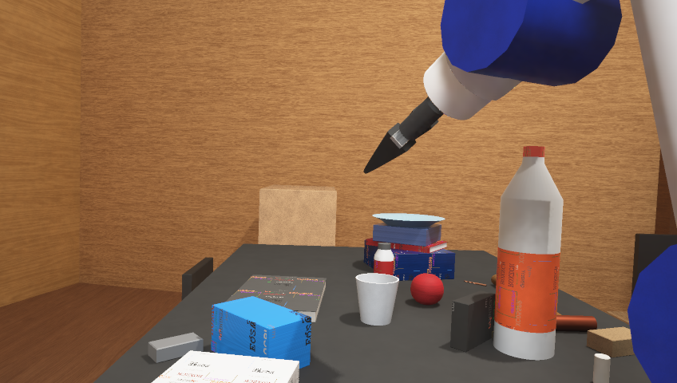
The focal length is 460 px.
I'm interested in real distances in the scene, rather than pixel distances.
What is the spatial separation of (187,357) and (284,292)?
408mm

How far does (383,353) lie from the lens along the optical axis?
2.203 ft

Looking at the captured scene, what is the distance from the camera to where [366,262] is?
1.304 metres

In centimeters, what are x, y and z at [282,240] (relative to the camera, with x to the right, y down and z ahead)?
(-30.7, 26.8, 250.2)

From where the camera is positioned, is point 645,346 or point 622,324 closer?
point 645,346

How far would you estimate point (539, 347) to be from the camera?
66.5 cm

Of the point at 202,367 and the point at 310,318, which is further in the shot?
the point at 310,318

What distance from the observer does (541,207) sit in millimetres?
655

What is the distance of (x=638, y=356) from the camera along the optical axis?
273 millimetres

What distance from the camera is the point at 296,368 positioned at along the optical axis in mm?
491

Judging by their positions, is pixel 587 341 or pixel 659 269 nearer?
pixel 659 269

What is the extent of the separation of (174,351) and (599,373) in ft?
1.839

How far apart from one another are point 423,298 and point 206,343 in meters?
0.424

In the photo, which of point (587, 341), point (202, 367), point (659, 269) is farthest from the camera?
point (587, 341)

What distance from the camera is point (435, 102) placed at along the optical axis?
502 mm

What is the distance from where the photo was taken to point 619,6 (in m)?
0.416

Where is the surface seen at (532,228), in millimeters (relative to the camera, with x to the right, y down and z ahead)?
(279, 53, 658)

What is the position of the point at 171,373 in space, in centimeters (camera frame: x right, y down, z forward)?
(-16.9, 18.4, 46.2)

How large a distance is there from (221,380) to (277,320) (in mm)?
152

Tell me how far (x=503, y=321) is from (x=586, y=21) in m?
0.450

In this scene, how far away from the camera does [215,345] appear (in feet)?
2.131

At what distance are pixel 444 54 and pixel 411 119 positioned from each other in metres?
0.081

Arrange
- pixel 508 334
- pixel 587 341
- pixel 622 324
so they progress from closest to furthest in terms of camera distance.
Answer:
pixel 508 334
pixel 587 341
pixel 622 324
